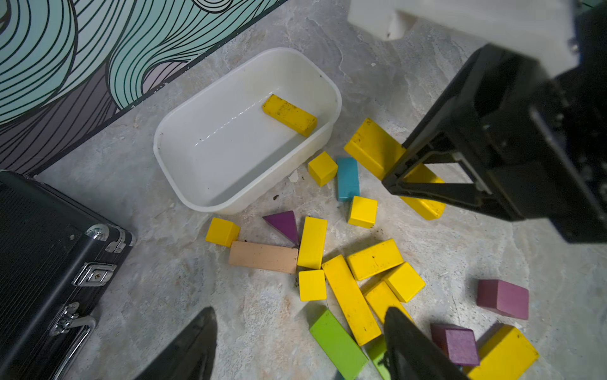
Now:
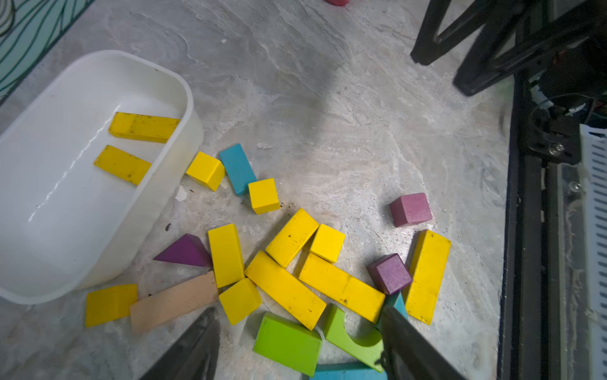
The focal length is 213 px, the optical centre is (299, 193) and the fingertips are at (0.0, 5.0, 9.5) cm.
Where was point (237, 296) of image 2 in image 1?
[313, 282]
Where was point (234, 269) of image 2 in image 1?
[315, 258]
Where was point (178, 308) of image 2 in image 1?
[262, 262]
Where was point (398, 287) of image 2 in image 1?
[461, 362]
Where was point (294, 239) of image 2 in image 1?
[376, 262]
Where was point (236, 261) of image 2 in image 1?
[318, 251]
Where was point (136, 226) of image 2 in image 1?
[260, 189]
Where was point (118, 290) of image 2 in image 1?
[232, 226]
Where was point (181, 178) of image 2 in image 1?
[300, 165]
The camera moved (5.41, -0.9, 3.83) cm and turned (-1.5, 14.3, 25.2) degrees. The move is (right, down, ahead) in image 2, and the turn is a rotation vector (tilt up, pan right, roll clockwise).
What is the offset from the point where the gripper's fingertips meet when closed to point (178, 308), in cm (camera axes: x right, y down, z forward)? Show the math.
Same point in image 1: (262, 262)
Lens distortion: small
Corrected for the turn = (262, 262) rotated by (1.5, -14.3, -25.2) degrees = (241, 281)
Parallax in x = 241 − 178 = 63 px
Pixels from centre = 241 − 299 = -58 px
Depth = (focal length × move right − pixels from centre × move ahead) / parallax = (213 × 5.41 − (-58) × 3.83) / 63 = (1152.33 − (-222.14)) / 63 = 1374.47 / 63 = 21.8 cm
Right of the camera ≈ -12.4 cm
Down from the camera ≈ 11.0 cm
Offset = (right, down, depth) − fingertips = (-12.4, 11.0, 21.8) − (0.0, 5.0, 9.5) = (-12.4, 6.0, 12.3) cm
Would the fingertips close on that exact spot? no
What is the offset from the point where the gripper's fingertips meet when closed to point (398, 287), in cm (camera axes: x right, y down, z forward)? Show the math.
Same point in image 1: (461, 362)
Lens distortion: small, but non-square pixels can throw off triangulation
Estimated depth ≈ 21.4 cm
Right of the camera ≈ 10.0 cm
Down from the camera ≈ 8.8 cm
Offset = (right, down, depth) − fingertips = (10.0, 8.8, 21.4) − (0.0, 5.0, 9.5) = (10.0, 3.8, 11.9) cm
Would the fingertips close on that exact spot? no
